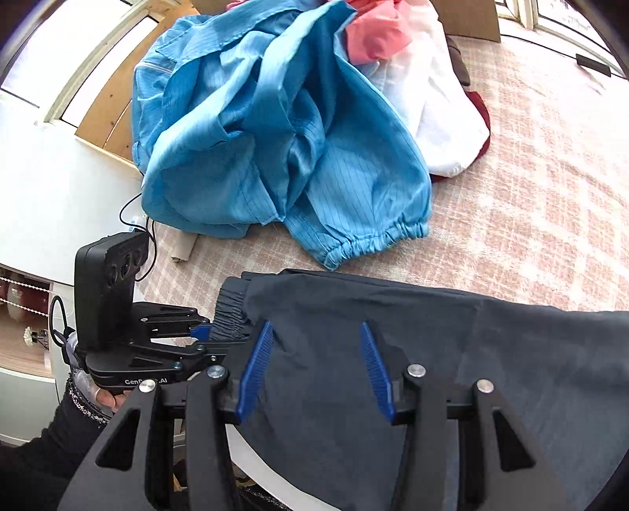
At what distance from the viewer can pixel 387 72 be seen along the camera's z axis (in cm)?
13.2

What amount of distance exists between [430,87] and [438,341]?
182 mm

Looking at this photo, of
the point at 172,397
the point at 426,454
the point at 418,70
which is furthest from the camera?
the point at 418,70

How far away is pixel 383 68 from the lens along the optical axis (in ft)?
0.43

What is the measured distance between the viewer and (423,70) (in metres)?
0.13

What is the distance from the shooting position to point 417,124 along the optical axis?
13.8cm

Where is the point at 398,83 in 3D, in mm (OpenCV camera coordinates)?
(61, -130, 133)

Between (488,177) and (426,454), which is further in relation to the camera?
(488,177)

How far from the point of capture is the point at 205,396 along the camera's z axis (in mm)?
61

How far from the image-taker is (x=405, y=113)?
13.7cm

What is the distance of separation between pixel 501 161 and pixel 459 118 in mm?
47

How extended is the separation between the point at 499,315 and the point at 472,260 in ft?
0.14

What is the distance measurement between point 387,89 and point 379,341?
16.7 centimetres

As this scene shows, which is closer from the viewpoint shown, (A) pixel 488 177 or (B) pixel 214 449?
(B) pixel 214 449

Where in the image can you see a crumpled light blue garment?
(255, 137)

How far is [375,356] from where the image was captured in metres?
0.09

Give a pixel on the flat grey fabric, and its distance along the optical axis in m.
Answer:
(432, 353), 0.131 m

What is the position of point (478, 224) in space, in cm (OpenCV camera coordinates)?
(11.7, -2.7, 14.4)

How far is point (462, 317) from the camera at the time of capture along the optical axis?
127 millimetres
